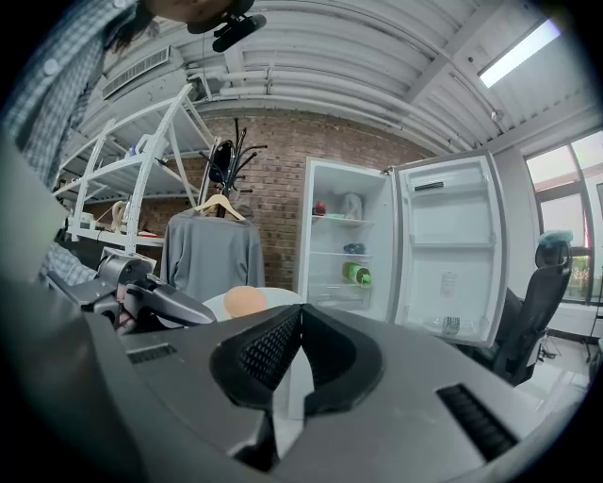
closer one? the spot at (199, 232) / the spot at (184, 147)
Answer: The spot at (199, 232), it seems.
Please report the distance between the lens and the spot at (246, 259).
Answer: 66 cm.
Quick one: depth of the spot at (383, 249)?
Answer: Approximately 70 cm.
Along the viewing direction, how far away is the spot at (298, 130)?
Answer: Close to 123 cm.
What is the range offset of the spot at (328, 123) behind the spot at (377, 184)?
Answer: Looks like 53 cm.
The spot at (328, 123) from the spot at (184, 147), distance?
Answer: roughly 146 cm
